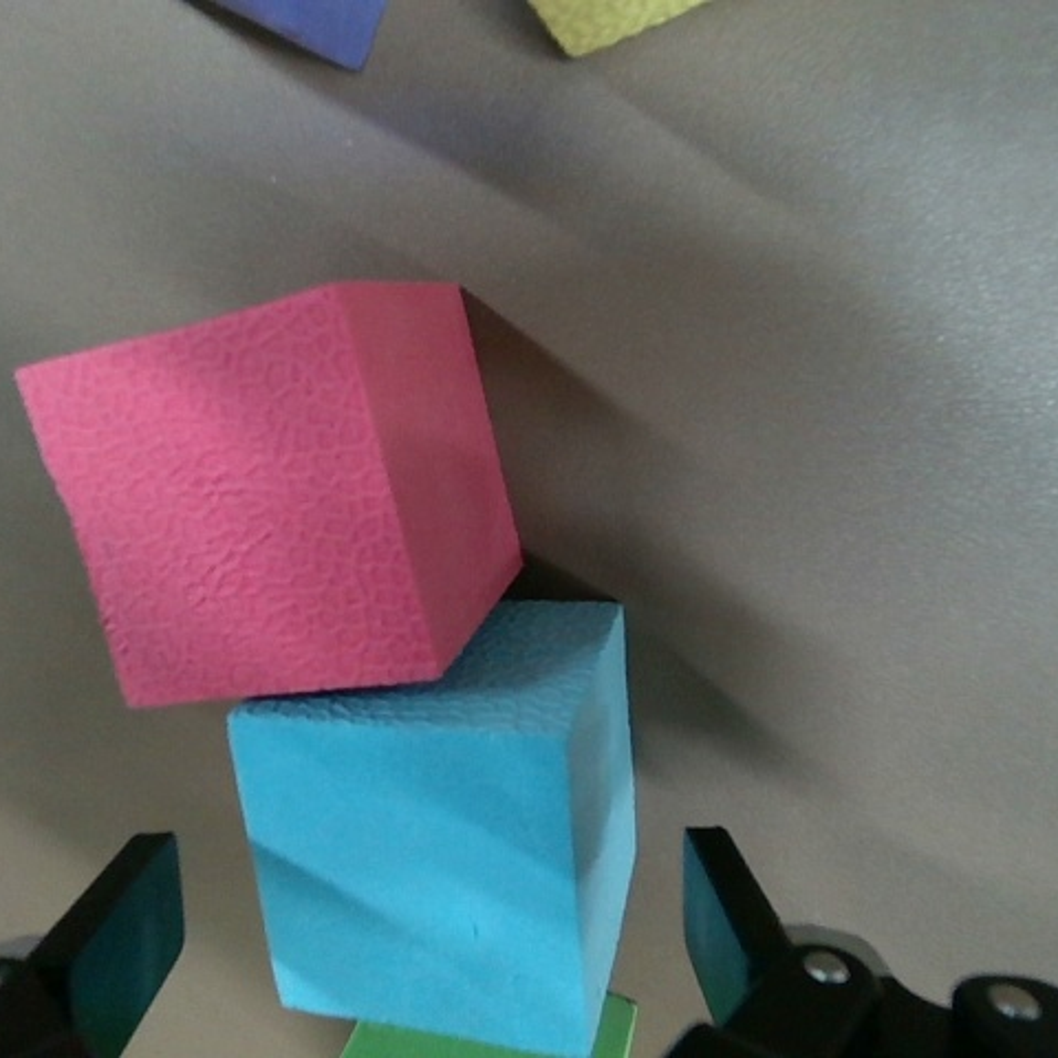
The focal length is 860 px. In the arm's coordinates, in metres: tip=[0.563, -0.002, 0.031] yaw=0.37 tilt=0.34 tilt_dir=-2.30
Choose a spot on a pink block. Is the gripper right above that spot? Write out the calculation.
Pink block: pixel (276, 472)
Spot straight below the gripper: (434, 842)
Error right in the picture ≈ -0.016 m
Error up in the picture ≈ 0.076 m
Picture right, in the arm's axes = (cos(yaw), sin(yaw)) = (cos(0.37), sin(0.37)) = (0.932, 0.362)
Picture up, in the arm's axes = (-sin(yaw), cos(yaw)) = (-0.362, 0.932)
Move = error right × picture right + error up × picture up = -0.016 × (0.932, 0.362) + 0.076 × (-0.362, 0.932) = (-0.042, 0.065) m
New position = tip + move = (0.563, -0.002) + (-0.042, 0.065) = (0.521, 0.063) m
Length of the move = √((-0.042)² + 0.065²) = 0.077 m
Lined up (within 0.02 m)? 0.077 ≥ 0.02, so no
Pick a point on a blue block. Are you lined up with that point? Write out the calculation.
Blue block: pixel (444, 827)
Spot straight below the gripper: (434, 842)
Error right in the picture ≈ 0.011 m
Error up in the picture ≈ 0.019 m
Picture right, in the arm's axes = (cos(yaw), sin(yaw)) = (cos(0.37), sin(0.37)) = (0.932, 0.362)
Picture up, in the arm's axes = (-sin(yaw), cos(yaw)) = (-0.362, 0.932)
Move = error right × picture right + error up × picture up = 0.011 × (0.932, 0.362) + 0.019 × (-0.362, 0.932) = (0.003, 0.022) m
New position = tip + move = (0.563, -0.002) + (0.003, 0.022) = (0.566, 0.020) m
Length of the move = √(0.003² + 0.022²) = 0.022 m
Lined up (within 0.02 m)? 0.022 ≥ 0.02, so no
